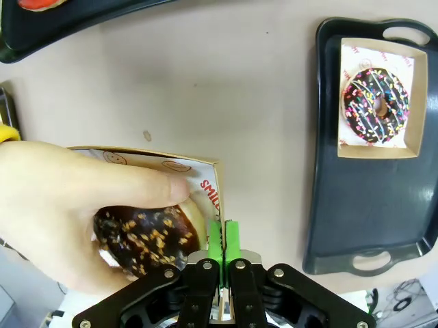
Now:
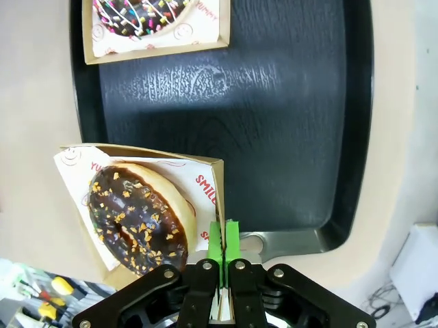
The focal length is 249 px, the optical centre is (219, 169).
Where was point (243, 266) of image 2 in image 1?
on the gripper
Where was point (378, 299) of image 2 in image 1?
[402, 291]
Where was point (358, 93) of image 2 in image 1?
out of view
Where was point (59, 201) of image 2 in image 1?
[248, 243]
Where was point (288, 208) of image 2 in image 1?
[406, 233]
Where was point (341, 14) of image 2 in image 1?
out of view
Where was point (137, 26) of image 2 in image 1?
[380, 139]
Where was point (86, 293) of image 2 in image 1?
hidden
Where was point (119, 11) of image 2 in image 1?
[373, 127]
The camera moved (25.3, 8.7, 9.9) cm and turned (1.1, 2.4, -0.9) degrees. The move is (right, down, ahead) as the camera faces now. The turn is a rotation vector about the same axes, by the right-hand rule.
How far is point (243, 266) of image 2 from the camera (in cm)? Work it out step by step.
In image 1: it moves with the camera, so can't triangulate
Estimated depth ≈ 10.0 cm
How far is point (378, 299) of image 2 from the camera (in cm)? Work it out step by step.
In image 1: (402, 291)
Lens distortion: too large to triangulate
Estimated depth ≈ 161.1 cm
